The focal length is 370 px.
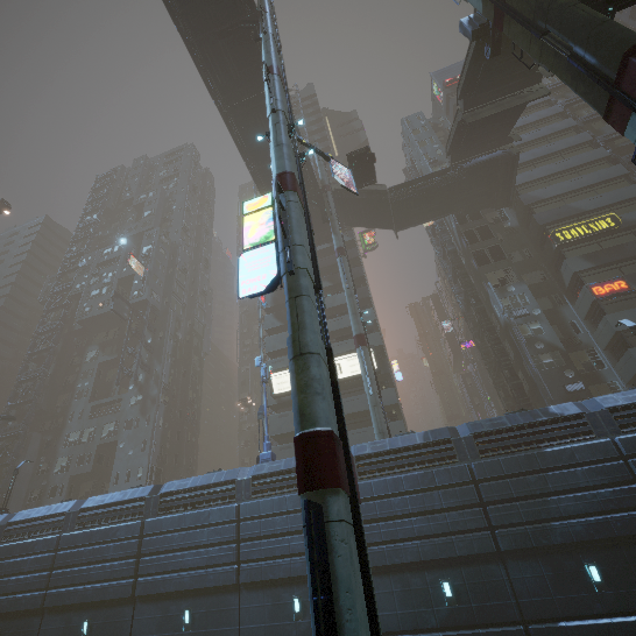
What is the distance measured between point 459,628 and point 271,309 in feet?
108

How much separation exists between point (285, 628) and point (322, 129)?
63.2m

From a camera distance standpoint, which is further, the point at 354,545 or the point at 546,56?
the point at 546,56

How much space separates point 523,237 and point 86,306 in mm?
56578

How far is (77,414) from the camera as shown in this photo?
150 ft

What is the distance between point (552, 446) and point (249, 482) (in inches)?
601

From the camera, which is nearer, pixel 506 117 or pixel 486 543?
pixel 486 543

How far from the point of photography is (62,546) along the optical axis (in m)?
21.1

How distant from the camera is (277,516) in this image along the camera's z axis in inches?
742

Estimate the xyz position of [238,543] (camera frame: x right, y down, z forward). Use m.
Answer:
(-4.16, 11.63, 18.79)

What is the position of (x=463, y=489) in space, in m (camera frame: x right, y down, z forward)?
(6.56, 7.86, 17.26)

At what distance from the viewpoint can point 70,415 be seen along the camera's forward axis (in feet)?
151

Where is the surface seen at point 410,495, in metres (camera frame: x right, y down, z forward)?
(4.32, 8.41, 17.74)

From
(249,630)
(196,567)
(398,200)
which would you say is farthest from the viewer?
(398,200)

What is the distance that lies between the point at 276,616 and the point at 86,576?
1145 cm

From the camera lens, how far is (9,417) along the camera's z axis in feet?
125

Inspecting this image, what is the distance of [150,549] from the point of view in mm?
19631

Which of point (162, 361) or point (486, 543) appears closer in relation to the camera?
point (486, 543)

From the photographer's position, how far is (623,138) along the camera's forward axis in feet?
140

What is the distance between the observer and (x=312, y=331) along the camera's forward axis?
880 centimetres

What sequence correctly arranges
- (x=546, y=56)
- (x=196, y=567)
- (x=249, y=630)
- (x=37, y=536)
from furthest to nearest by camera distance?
1. (x=37, y=536)
2. (x=196, y=567)
3. (x=249, y=630)
4. (x=546, y=56)

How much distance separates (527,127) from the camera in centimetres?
4407

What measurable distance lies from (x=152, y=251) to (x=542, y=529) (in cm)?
5530
